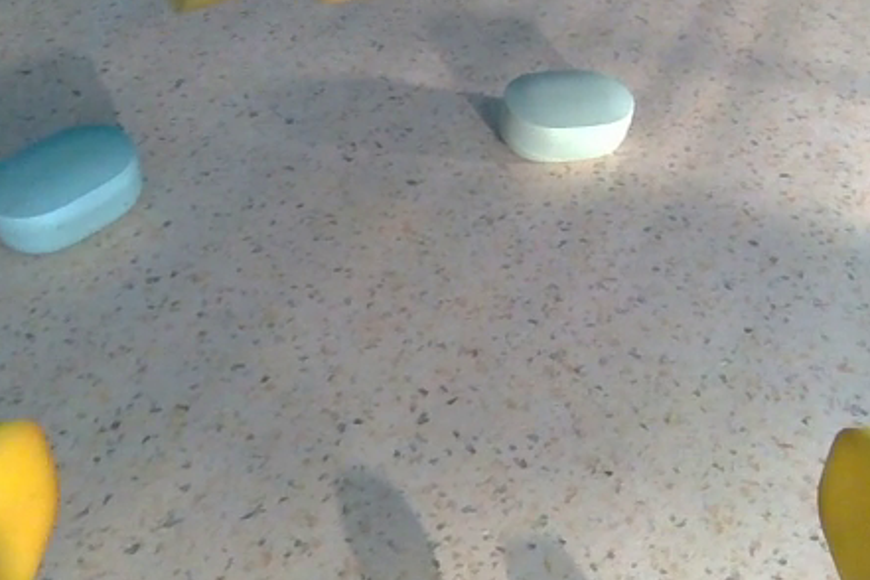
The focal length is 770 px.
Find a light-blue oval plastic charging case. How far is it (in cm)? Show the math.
Pixel: (60, 188)
Endpoints: (39, 139), (88, 236)
Size in the image = sqrt((88 - 39)^2 + (236 - 139)^2) = 109 px
Physical size ≈ 4.3 cm
Depth = focal length * physical size / size in the image = 770 * 4.3 / 109 = 30.4 cm
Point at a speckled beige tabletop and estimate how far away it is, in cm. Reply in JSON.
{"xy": [740, 310], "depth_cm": 29.1}
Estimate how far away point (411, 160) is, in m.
0.34
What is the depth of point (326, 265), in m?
0.29
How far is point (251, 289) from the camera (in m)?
0.28
